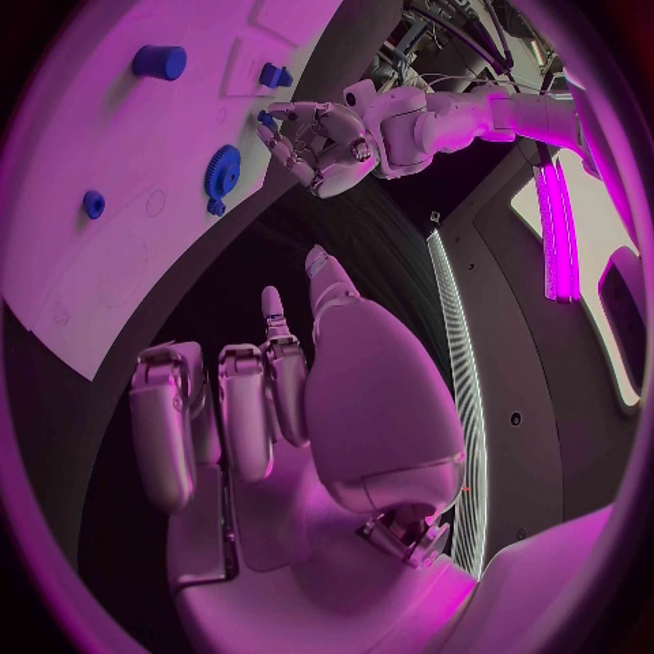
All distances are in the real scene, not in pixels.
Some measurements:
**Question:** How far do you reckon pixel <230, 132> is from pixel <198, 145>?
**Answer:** 2 inches.

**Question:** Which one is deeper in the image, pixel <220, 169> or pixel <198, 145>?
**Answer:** Pixel <220, 169>.

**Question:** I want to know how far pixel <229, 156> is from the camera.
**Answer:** 7 inches.

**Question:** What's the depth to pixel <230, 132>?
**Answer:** 6 inches.

